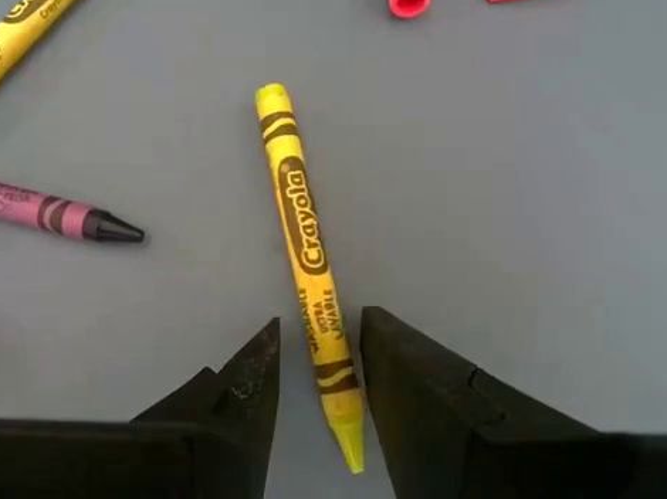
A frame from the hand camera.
Which way the yellow crayon near (337, 377) moves to reach the purple crayon near (12, 203), left or right in the image: left.
Toward the yellow crayon near (337, 377), the purple crayon near (12, 203) must move in the image in this vertical direction: down.
